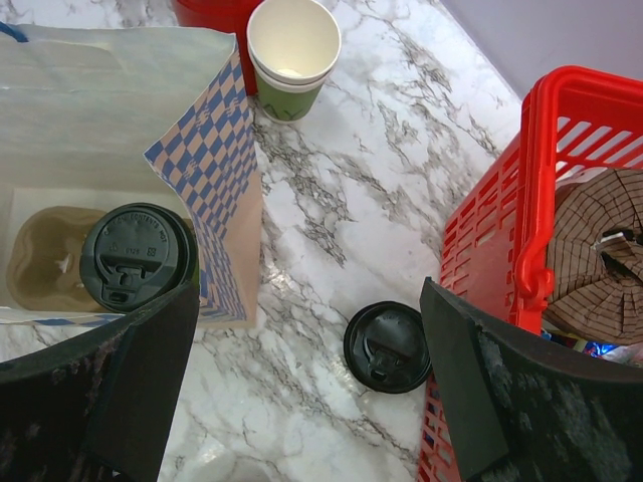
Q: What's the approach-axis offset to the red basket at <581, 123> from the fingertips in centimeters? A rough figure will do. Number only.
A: 16
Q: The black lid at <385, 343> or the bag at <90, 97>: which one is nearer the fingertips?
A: bag
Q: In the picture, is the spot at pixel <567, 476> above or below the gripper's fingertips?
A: below
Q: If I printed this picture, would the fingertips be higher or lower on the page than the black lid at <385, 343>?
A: higher
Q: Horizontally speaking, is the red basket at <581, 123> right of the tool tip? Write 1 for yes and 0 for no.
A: 1
